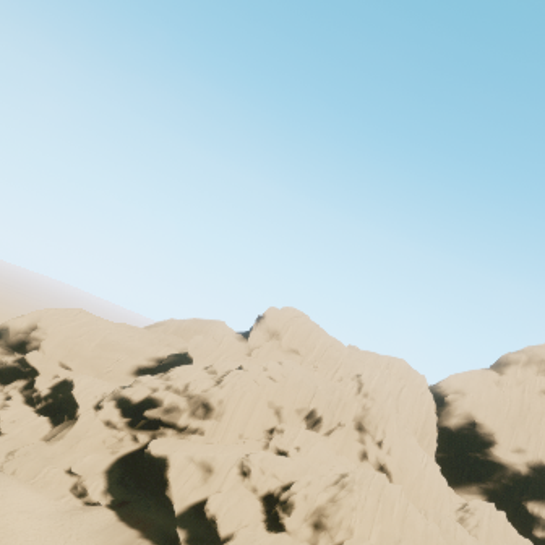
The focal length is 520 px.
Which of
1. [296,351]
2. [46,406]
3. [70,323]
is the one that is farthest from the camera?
[70,323]

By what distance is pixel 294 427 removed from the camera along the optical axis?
5528cm

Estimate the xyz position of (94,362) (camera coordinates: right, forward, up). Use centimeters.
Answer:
(-2236, 6876, -1230)

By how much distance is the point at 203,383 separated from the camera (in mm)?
55749

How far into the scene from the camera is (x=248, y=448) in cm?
5145

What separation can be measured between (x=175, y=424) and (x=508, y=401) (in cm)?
4949

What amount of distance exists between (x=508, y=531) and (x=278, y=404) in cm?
3487

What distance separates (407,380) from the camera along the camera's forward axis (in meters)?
73.2

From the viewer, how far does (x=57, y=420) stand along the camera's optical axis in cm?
5921

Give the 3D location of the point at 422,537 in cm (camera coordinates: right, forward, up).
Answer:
(1252, 4014, -2235)

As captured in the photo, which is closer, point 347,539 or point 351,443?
point 347,539

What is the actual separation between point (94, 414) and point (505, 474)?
54281mm

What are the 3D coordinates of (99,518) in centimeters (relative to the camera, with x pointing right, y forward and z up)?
(-1448, 4429, -2134)

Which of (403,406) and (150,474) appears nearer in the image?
(150,474)

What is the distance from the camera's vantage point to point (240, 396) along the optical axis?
5346 cm

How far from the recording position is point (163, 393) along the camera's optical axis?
56.0 metres

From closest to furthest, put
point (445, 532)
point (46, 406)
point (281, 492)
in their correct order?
point (281, 492)
point (445, 532)
point (46, 406)

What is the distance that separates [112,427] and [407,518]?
32174 millimetres

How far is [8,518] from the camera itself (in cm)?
3957

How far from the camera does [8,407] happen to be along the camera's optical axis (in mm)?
62234

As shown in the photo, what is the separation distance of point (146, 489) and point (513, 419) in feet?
169

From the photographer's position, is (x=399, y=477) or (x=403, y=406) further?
(x=403, y=406)

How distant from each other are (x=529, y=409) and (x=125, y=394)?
56579 millimetres
